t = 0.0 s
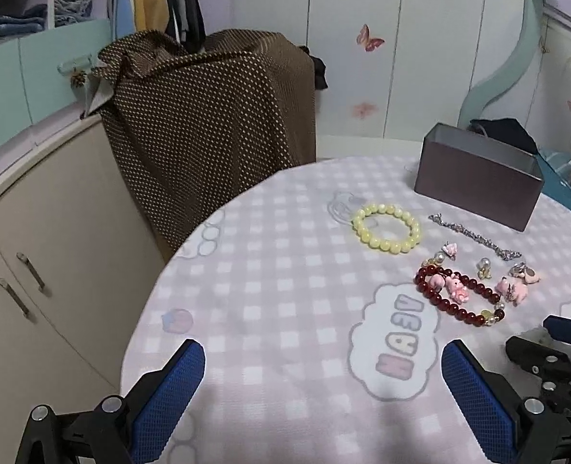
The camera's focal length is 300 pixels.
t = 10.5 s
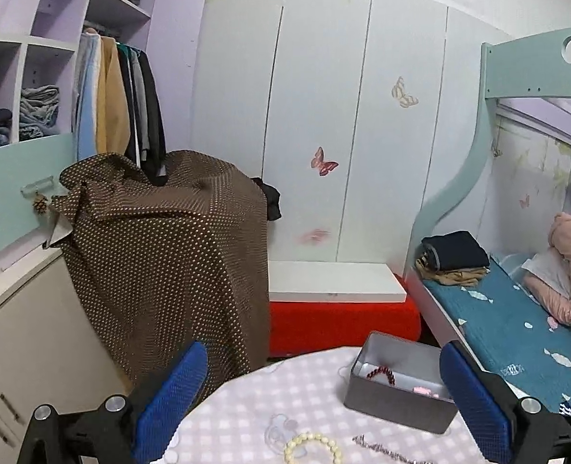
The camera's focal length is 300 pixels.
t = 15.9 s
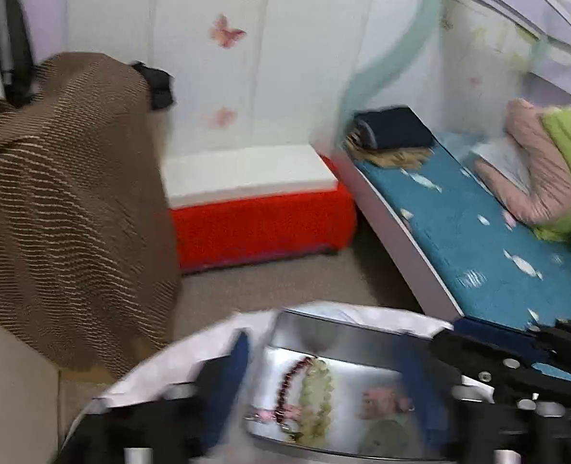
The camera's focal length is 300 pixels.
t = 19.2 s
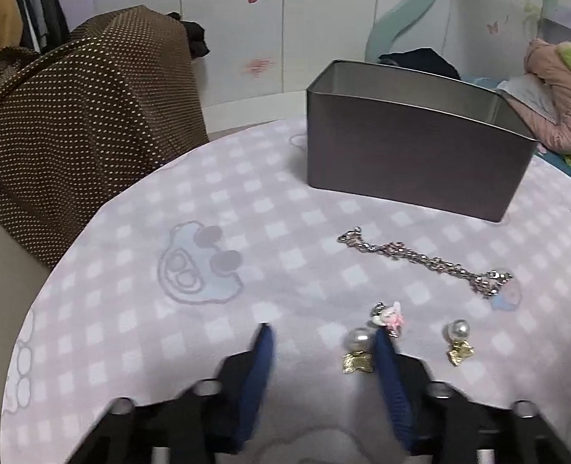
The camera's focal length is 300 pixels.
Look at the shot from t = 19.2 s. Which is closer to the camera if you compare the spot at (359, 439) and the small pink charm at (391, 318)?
the spot at (359, 439)
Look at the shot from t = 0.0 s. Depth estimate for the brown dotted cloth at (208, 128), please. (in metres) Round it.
0.66 m
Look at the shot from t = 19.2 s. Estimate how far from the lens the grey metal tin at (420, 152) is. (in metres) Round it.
0.16 m
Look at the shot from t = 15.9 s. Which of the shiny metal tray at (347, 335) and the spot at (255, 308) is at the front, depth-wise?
the shiny metal tray at (347, 335)
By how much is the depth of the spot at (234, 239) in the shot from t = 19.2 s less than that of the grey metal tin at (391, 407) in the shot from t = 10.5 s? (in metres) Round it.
0.12 m
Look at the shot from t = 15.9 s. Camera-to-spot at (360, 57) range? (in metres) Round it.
1.04 m
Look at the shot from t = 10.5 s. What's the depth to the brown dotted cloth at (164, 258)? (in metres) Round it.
0.65 m
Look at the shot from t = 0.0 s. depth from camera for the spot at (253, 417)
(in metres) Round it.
0.14 m
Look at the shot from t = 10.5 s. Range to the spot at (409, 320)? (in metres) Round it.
1.19 m
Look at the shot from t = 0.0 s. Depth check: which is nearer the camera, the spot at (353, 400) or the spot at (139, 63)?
the spot at (353, 400)
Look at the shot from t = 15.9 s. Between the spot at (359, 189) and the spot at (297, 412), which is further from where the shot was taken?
the spot at (359, 189)
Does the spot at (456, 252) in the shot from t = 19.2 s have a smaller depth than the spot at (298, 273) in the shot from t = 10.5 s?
yes
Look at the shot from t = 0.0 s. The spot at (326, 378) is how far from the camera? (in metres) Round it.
0.16 m
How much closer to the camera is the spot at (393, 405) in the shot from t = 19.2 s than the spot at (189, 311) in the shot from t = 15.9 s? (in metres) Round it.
0.97 m
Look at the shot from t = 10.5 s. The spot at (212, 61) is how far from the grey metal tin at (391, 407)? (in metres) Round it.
1.40 m
